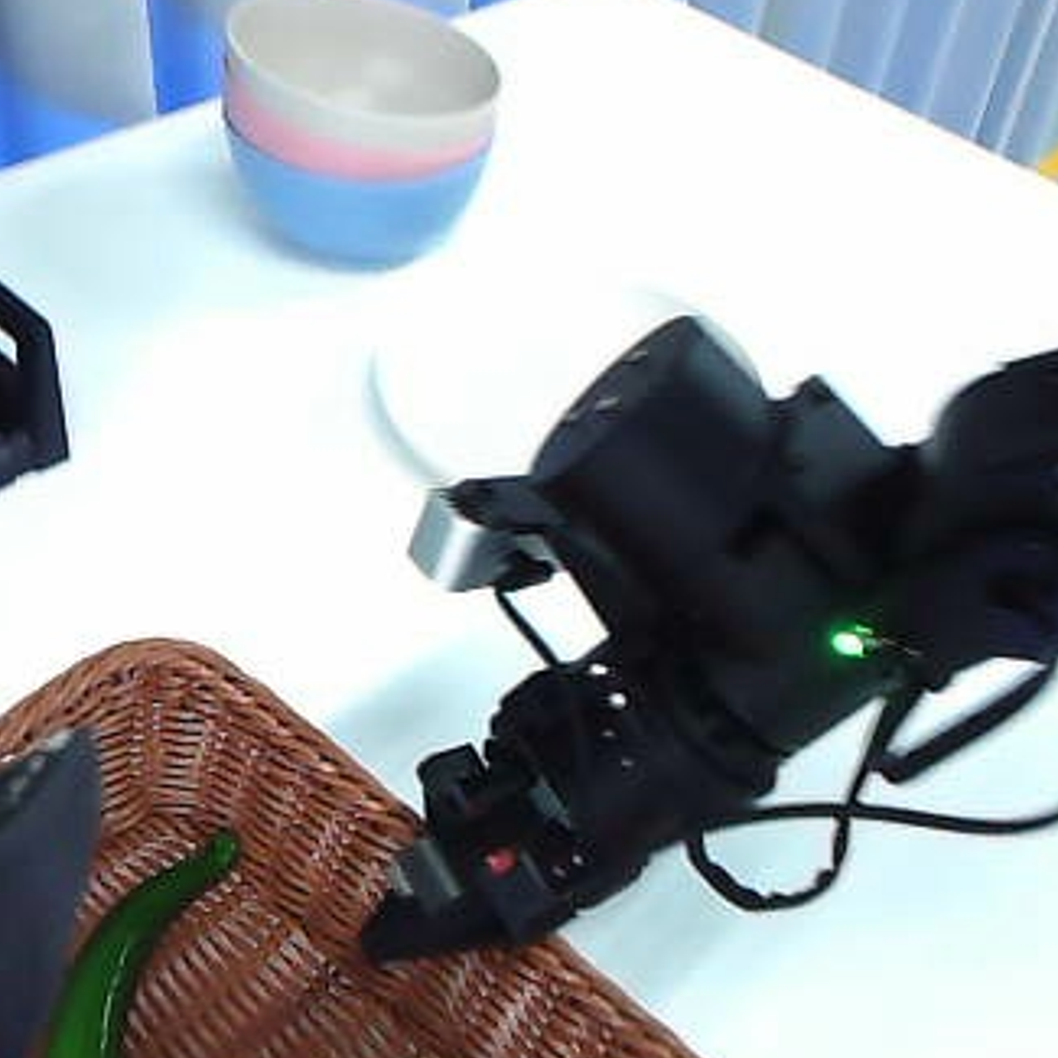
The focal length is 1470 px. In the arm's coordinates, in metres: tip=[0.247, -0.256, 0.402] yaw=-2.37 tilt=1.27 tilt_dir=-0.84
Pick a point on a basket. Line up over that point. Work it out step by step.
Basket: at (506, 1030)
Where the gripper would land: below the picture
Offset right in the picture: about 0.013 m
Offset up in the picture: about 0.174 m
Picture right, in the arm's axes = (cos(yaw), sin(yaw)) = (cos(-2.37), sin(-2.37)) = (-0.717, -0.697)
Picture up, in the arm's axes = (-sin(yaw), cos(yaw)) = (0.697, -0.717)
Move = offset right * picture right + offset up * picture up = 0.013 * (-0.717, -0.697) + 0.174 * (0.697, -0.717) = (0.112, -0.134) m
Goal = tip + move = (0.247, -0.256) + (0.112, -0.134) = (0.359, -0.390) m
Distance to move = sqrt(0.112^2 + (-0.134)^2) = 0.175 m
Lined up to begin with (within 0.02 m)? 0.175 >= 0.02, so no
